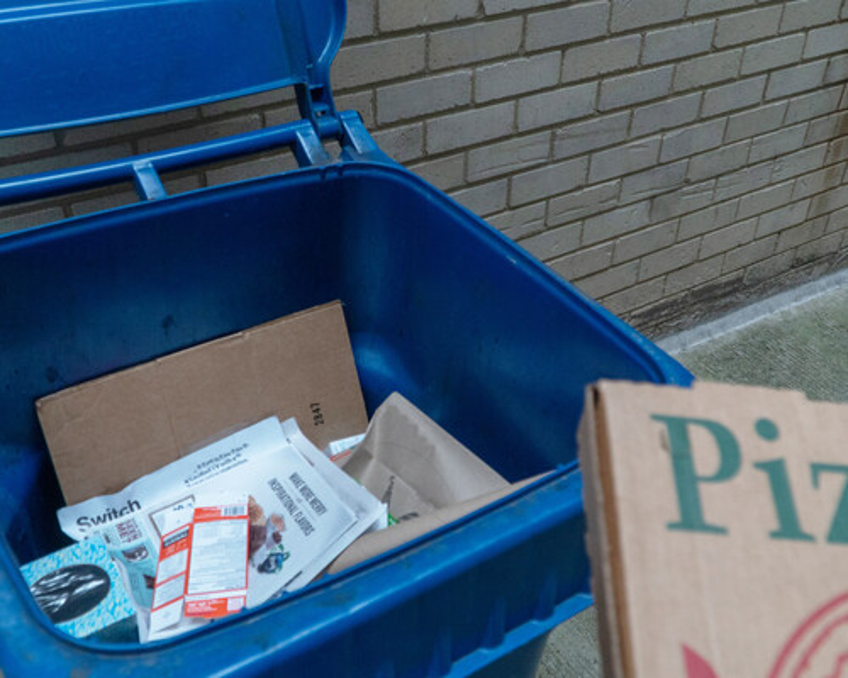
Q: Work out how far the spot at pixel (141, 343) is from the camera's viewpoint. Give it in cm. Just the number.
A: 147.2
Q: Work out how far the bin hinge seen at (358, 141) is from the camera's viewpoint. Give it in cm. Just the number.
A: 148.5
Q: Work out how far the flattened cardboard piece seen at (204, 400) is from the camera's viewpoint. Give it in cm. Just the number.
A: 151.4
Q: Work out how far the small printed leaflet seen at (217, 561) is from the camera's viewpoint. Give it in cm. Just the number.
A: 135.5
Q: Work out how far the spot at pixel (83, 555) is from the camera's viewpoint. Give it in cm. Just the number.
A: 130.2
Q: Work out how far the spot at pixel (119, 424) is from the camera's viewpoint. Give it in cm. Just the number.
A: 146.3
